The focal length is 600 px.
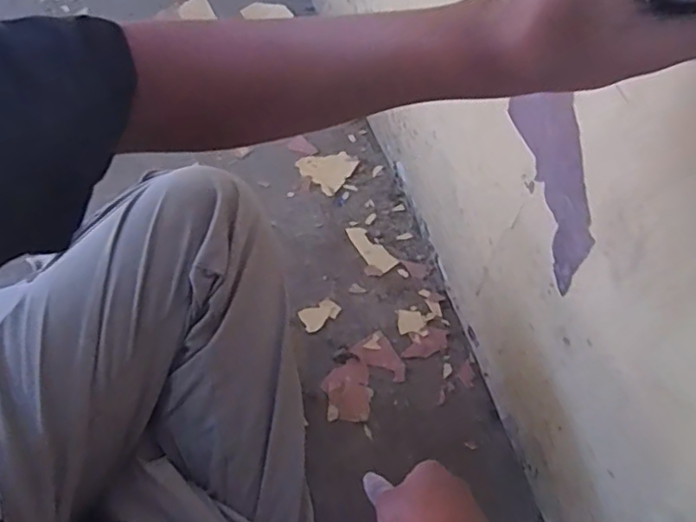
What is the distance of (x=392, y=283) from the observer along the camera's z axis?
2.643 ft

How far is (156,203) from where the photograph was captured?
22.74 inches

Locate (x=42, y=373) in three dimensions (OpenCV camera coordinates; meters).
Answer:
(-0.261, 0.097, 0.516)

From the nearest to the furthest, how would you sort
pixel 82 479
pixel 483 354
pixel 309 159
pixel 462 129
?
pixel 82 479, pixel 462 129, pixel 483 354, pixel 309 159

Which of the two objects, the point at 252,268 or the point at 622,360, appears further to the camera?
the point at 252,268

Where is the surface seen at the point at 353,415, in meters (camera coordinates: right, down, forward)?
(0.006, 0.185, 0.721)

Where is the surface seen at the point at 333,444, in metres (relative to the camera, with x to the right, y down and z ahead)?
(-0.017, 0.215, 0.707)

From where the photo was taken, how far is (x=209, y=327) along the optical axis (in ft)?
1.82

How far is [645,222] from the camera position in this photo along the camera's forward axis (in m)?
0.40

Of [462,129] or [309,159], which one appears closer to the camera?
[462,129]

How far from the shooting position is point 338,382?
73.8cm

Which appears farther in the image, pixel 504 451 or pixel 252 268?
pixel 504 451

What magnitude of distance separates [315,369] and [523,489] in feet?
0.90

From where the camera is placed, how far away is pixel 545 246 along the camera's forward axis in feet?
1.72

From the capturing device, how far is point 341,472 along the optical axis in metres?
0.69

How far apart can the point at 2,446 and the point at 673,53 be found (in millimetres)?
539

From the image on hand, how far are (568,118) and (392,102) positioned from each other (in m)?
0.17

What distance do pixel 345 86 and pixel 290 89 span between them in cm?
3.2

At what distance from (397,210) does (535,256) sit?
34.8cm

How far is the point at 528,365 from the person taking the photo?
0.61 meters

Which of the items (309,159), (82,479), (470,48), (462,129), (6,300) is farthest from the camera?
(309,159)

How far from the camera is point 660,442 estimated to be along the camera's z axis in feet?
1.42

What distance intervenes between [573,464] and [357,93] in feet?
1.38
